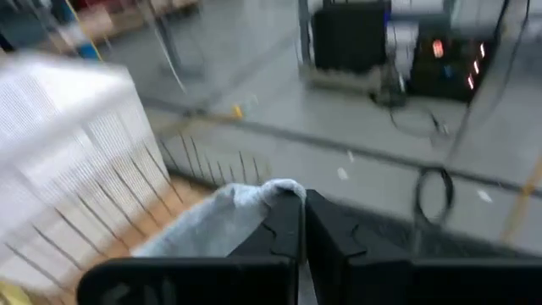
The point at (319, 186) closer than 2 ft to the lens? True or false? false
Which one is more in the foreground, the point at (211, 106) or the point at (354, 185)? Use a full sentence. Between the point at (211, 106) and the point at (354, 185), the one that comes first in depth is the point at (354, 185).
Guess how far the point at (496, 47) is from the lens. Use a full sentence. The distance between the camera and the point at (496, 47) comes out to 6.0 ft.
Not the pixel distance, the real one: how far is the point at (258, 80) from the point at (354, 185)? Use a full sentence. The point at (258, 80) and the point at (354, 185) sit about 5.4 ft from each other.
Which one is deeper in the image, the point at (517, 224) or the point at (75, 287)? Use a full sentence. Between the point at (75, 287) and the point at (517, 224), the greater distance from the camera belongs to the point at (517, 224).
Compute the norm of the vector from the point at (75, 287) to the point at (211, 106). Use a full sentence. The real-world distance between the point at (75, 287) and the point at (211, 106) is approximately 7.4 ft.
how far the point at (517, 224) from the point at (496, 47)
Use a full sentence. The point at (517, 224) and the point at (496, 47) sit about 4.0 ft from each other.
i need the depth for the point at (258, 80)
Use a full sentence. The z-distance from the camera to the point at (258, 80) is 9.2 ft.
